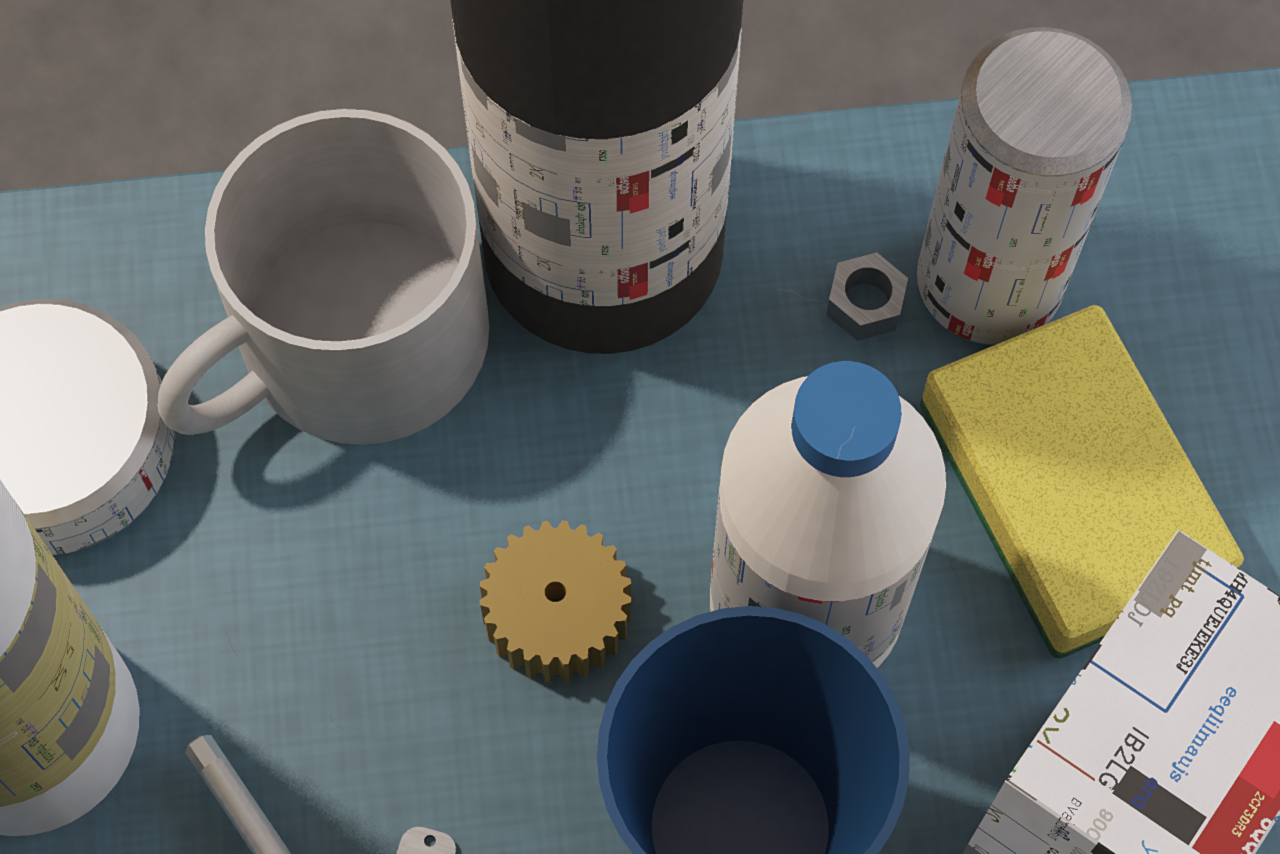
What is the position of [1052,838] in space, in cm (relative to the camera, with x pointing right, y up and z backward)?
(11.1, -11.0, -63.6)

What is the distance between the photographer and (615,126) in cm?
69.9

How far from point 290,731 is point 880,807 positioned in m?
0.209

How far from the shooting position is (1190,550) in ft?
2.124

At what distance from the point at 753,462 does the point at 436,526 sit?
16.9cm

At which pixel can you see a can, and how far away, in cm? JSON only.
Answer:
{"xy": [1021, 182], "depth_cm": 73.7}

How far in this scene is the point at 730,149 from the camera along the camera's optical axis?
78.2 cm

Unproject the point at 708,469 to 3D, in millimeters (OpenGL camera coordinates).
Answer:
(24, -15, -832)

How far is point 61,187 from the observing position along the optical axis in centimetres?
87.4

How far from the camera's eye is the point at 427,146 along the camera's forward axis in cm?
79.1

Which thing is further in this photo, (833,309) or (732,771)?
(833,309)

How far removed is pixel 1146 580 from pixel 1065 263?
0.599ft

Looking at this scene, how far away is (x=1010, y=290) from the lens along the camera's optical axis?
0.805m

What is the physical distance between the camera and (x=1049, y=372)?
81.8 cm

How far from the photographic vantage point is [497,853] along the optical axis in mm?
780

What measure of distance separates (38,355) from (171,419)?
59mm

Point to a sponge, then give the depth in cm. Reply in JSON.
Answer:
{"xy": [1070, 471], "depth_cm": 80.4}

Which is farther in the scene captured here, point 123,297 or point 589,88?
point 123,297
